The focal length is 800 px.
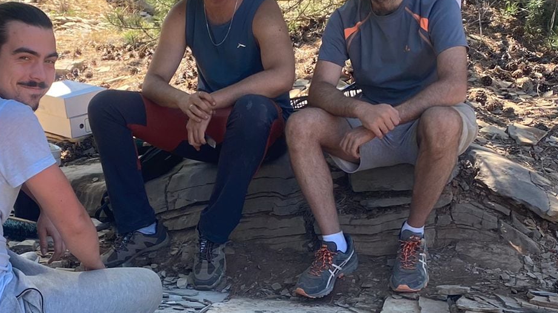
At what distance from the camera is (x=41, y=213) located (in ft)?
11.0

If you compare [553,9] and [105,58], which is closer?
[553,9]

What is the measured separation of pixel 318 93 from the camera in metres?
3.76

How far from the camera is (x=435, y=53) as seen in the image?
3.74 m

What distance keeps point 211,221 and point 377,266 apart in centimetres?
83

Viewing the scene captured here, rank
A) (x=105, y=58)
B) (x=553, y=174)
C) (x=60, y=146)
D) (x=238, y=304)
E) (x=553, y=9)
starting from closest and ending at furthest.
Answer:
(x=238, y=304)
(x=553, y=174)
(x=60, y=146)
(x=553, y=9)
(x=105, y=58)

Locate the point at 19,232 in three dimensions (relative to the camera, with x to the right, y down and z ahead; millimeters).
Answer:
(-1356, 398, 4109)

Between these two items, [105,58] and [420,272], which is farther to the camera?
[105,58]

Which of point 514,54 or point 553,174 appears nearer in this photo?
point 553,174

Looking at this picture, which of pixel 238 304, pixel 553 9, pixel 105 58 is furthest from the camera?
pixel 105 58

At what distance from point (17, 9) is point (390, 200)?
209 centimetres

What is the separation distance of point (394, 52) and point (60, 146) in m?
2.61

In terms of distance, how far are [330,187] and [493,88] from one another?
2504 mm

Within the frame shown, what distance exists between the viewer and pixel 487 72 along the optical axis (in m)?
5.92

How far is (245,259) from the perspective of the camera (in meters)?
3.99

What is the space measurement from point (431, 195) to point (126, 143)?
1.41m

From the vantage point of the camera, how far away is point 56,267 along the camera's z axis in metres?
3.97

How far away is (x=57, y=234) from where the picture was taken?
3.11 meters

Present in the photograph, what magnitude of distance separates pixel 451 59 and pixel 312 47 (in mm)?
3077

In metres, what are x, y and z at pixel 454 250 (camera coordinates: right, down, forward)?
(0.85, 0.46, 3.93)

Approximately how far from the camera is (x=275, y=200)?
413 centimetres

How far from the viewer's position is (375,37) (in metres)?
3.84

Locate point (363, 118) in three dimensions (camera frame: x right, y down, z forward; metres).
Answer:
(0.36, -0.16, 3.54)
